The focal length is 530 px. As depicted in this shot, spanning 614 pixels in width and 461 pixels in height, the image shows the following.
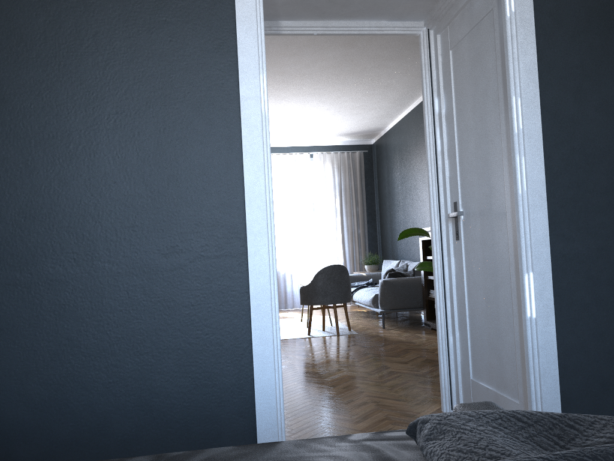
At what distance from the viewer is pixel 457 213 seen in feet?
9.03

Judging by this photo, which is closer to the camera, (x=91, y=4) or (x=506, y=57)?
(x=91, y=4)

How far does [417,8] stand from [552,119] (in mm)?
1140

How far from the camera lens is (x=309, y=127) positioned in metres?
8.61

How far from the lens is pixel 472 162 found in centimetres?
268

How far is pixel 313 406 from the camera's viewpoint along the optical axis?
129 inches

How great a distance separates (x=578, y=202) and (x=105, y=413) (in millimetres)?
1972

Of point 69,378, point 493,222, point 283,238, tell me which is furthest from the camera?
point 283,238

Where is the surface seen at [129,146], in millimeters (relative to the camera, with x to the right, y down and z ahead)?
(-642, -335, 1921)

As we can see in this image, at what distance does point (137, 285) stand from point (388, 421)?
1.67 meters

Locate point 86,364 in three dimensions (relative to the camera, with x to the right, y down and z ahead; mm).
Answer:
(-777, 440, 1874)

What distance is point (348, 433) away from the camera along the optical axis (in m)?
2.73

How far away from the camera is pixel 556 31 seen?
215 cm

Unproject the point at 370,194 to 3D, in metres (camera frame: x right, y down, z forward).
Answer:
(1.19, -0.83, 9.91)

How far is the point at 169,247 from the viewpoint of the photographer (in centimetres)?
193

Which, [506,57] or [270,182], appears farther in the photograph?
[506,57]

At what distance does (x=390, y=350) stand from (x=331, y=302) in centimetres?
125

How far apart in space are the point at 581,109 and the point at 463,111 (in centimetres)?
69

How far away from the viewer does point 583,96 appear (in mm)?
2154

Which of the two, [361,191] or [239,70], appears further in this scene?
[361,191]

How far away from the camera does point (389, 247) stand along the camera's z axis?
30.1ft

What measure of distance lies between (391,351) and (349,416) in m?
1.99

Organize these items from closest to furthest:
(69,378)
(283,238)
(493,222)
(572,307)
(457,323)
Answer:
1. (69,378)
2. (572,307)
3. (493,222)
4. (457,323)
5. (283,238)
